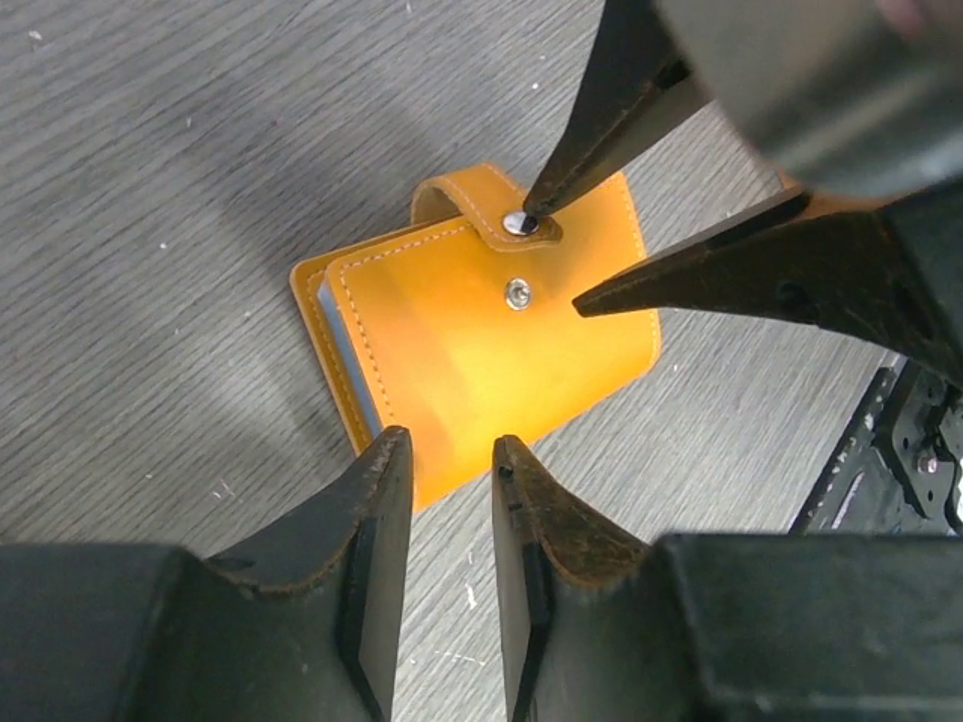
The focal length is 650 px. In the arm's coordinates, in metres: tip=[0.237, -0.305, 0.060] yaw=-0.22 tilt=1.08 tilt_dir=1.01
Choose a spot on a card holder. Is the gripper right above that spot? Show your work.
Card holder: pixel (452, 364)
Going straight down, the gripper lands at: (367, 441)
Error right in the picture: about 0.010 m
Error up in the picture: about 0.021 m
Picture right, in the arm's axes = (cos(yaw), sin(yaw)) = (cos(-0.22), sin(-0.22)) = (0.976, -0.218)
Picture up, in the arm's axes = (-sin(yaw), cos(yaw)) = (0.218, 0.976)
Move = error right * picture right + error up * picture up = 0.010 * (0.976, -0.218) + 0.021 * (0.218, 0.976) = (0.014, 0.018) m
Goal = tip + move = (0.237, -0.305) + (0.014, 0.018) = (0.251, -0.287) m
Length of the move = sqrt(0.014^2 + 0.018^2) = 0.023 m
Lined up (within 0.02 m)? 0.023 >= 0.02, so no
